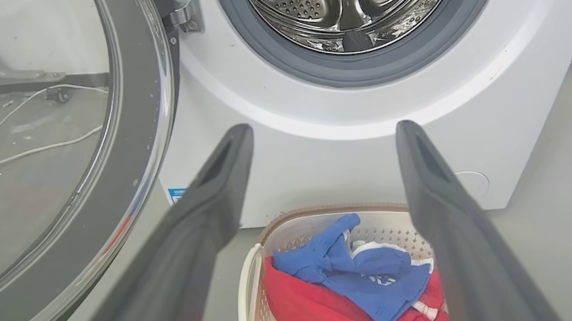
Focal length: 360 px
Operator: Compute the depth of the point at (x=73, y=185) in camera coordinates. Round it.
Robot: approx. 13 in
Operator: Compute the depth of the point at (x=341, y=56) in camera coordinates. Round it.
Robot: approx. 20 in
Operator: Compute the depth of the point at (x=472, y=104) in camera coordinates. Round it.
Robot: approx. 19 in
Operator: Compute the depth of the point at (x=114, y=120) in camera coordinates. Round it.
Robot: approx. 14 in
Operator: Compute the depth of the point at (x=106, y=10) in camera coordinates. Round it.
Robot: approx. 11 in
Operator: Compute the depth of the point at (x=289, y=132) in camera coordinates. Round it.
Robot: approx. 21 in
